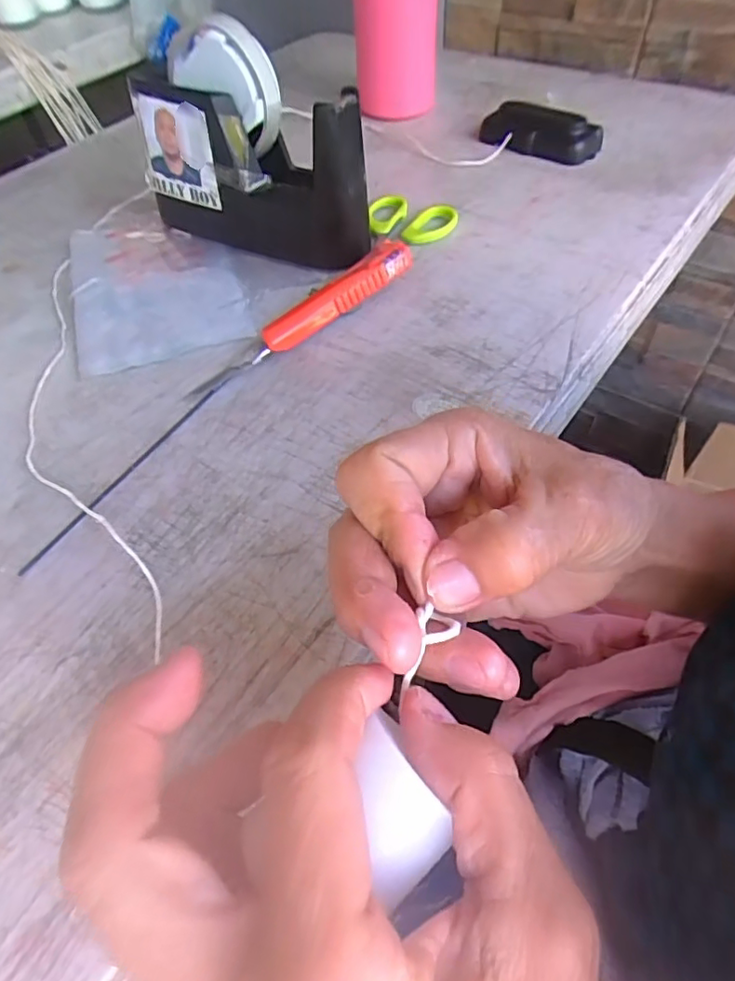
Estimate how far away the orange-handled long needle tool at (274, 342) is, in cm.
33.8
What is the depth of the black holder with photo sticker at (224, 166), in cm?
40.9
